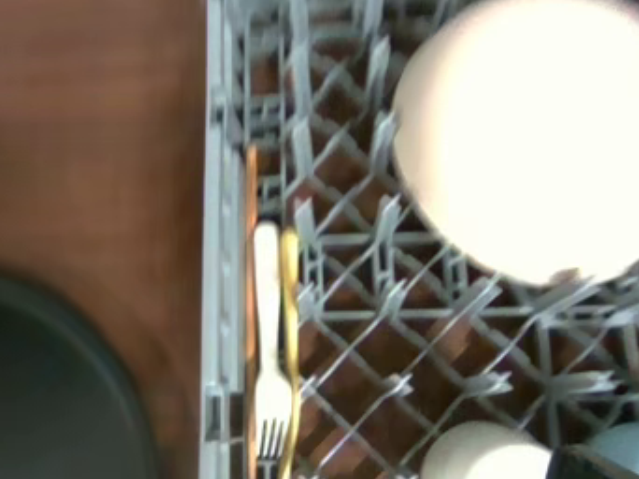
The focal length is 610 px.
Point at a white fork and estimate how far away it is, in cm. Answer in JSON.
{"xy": [271, 397], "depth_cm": 39.6}
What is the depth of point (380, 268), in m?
0.44
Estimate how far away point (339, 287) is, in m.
0.44
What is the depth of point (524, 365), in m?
0.41
